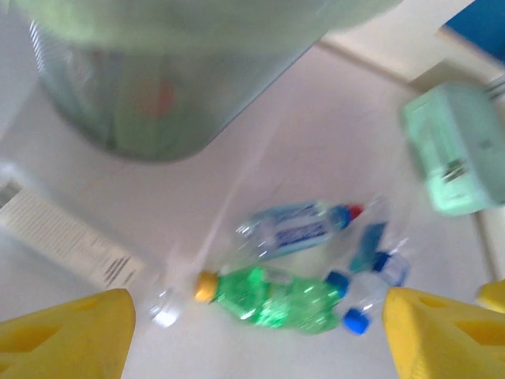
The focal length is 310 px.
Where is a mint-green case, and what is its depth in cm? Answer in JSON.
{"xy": [453, 124], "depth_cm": 56.0}
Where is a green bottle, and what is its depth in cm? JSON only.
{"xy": [269, 298], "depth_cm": 31.2}
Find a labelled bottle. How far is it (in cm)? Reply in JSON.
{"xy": [34, 219], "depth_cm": 23.6}
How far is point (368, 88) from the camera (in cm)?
62.8
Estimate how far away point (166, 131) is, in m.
0.29
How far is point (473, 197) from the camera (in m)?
0.54
